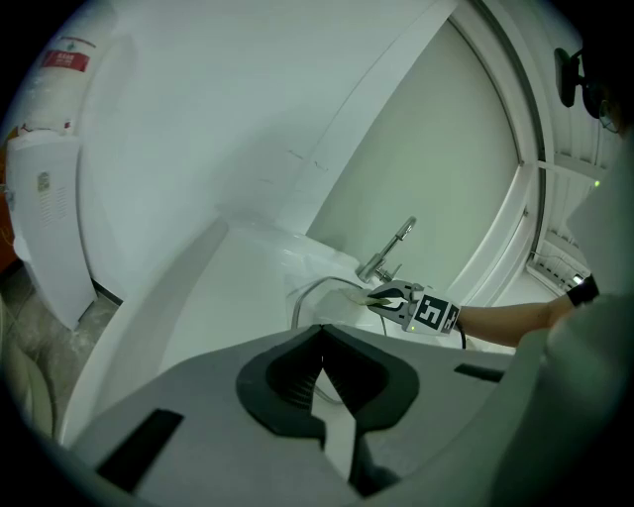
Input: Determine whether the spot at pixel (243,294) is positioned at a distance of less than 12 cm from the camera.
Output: No
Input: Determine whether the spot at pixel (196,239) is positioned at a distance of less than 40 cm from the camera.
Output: Yes
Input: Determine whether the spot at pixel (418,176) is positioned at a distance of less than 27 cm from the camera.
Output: No
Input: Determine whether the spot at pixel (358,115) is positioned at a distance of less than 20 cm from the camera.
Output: No
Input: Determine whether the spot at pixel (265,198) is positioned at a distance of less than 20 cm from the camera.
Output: No
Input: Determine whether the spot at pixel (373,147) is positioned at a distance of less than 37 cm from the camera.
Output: No
